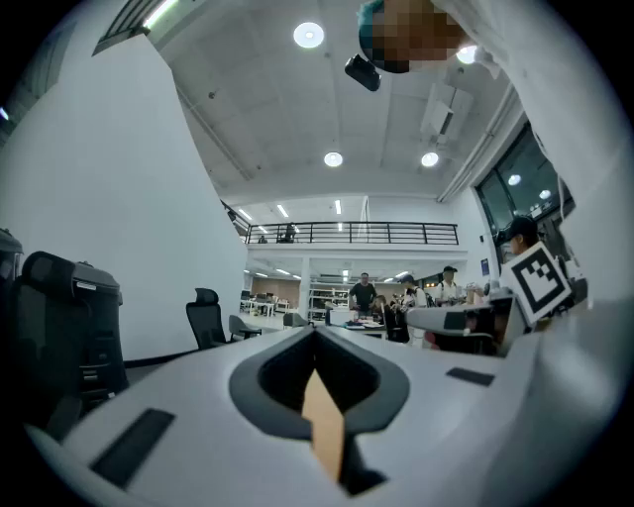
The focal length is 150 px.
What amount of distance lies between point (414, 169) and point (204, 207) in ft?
20.016

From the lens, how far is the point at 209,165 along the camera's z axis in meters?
4.211

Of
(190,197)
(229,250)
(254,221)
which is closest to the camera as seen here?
(190,197)

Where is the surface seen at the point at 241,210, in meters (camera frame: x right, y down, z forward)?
(-3.546, -1.992, 6.388)

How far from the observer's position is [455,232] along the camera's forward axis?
4003 millimetres

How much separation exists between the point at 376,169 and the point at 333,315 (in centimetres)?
491.5

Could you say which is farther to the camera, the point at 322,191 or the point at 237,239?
the point at 322,191

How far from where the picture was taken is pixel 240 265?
9.059 feet

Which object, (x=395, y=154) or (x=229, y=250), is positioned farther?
(x=395, y=154)

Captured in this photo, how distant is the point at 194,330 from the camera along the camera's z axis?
0.969 metres

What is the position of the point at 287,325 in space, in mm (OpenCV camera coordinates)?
(-806, 1971, 3797)

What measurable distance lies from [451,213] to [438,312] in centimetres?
644.1

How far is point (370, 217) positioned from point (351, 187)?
3.897 feet

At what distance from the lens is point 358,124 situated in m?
3.202

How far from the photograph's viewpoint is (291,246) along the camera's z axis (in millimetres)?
4400

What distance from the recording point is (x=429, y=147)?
3360 millimetres

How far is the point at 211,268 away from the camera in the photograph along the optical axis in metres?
1.968
